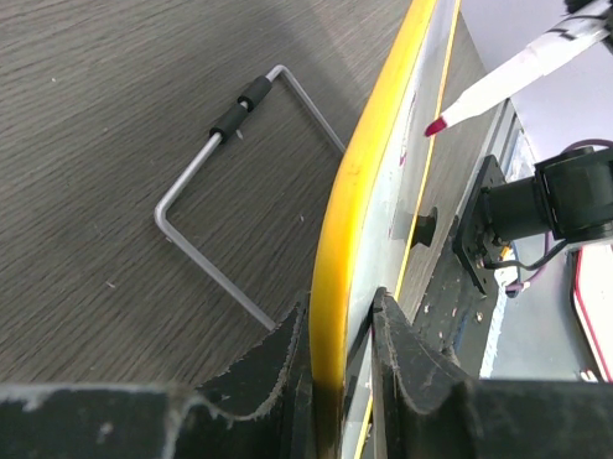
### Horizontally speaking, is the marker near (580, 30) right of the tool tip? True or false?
True

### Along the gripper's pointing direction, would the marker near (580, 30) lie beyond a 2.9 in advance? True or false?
False

